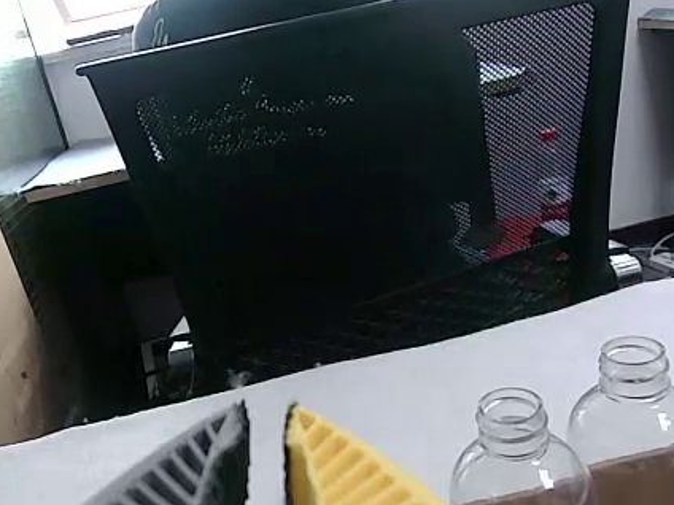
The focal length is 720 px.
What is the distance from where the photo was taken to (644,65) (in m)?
1.92

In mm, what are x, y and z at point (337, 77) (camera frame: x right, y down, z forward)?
(0, -147, 609)

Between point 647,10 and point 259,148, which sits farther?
point 647,10

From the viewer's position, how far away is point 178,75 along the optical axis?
582mm

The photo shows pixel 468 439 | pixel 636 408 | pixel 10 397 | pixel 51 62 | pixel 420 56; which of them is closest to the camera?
pixel 636 408

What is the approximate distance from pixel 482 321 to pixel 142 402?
106.0 cm

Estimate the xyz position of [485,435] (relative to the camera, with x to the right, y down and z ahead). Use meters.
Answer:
(0.041, 0.051, 0.200)

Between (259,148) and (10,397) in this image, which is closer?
(259,148)

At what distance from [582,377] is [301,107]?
333mm

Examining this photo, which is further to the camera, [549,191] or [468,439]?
[549,191]

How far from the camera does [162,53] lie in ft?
1.88

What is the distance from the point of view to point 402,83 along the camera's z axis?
2.043 feet

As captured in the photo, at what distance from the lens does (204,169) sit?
62.5 cm

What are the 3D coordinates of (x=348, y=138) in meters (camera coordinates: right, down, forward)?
(0.010, -0.100, 0.637)

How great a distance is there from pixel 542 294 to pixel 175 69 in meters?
0.42

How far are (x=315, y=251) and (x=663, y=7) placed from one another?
5.638 ft

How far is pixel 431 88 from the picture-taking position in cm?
63.0

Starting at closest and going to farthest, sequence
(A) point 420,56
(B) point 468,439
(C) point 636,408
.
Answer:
(C) point 636,408 → (B) point 468,439 → (A) point 420,56

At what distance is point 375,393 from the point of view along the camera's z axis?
42.4 cm

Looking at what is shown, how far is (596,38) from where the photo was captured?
2.088ft

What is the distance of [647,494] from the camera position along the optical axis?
0.23 meters

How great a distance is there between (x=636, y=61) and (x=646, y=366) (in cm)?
191.0

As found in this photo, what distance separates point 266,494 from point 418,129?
0.39 metres
